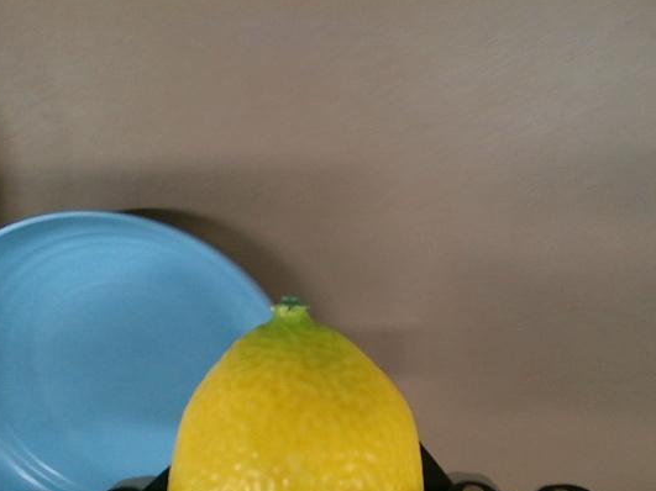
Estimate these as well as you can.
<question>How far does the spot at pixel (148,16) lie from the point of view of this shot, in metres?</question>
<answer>0.228 metres.</answer>
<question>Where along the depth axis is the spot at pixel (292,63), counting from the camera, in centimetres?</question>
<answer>23.0 centimetres.</answer>
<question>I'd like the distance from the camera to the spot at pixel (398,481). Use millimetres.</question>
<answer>97 millimetres.</answer>
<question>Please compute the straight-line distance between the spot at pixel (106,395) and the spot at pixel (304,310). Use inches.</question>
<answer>7.3 inches.</answer>
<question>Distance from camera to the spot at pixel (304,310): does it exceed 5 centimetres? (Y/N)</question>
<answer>Y.</answer>
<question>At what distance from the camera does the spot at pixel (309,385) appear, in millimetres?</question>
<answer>100 millimetres.</answer>
